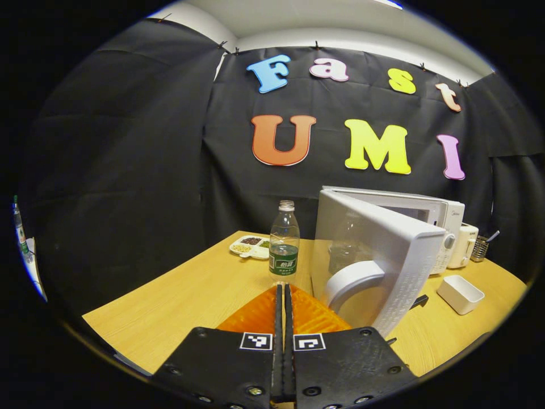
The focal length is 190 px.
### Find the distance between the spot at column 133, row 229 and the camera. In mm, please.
556 millimeters

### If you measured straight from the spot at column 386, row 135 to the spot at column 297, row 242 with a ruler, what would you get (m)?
0.757 meters

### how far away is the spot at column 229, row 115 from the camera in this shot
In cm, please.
79.1 centimeters

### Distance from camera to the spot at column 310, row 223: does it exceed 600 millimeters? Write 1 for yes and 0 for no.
1

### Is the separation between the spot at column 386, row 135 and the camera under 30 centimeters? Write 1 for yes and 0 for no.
0

